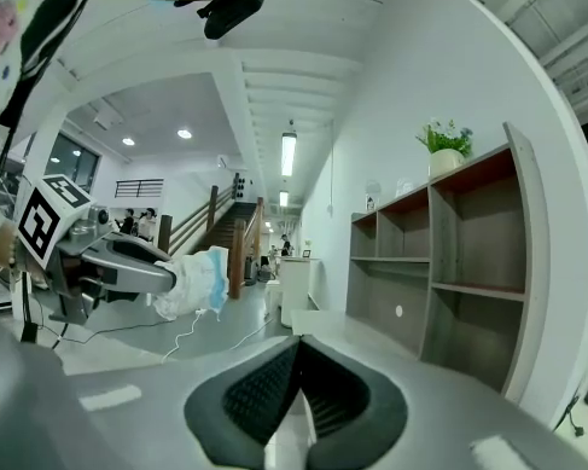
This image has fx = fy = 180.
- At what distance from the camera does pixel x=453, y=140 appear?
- 0.37 meters
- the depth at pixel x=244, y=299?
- 2.83 meters
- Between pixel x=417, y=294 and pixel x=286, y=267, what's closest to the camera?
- pixel x=417, y=294
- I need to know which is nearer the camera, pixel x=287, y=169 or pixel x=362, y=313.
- pixel x=362, y=313
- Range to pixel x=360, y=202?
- 1.26 meters
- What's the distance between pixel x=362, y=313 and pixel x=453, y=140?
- 0.96 meters
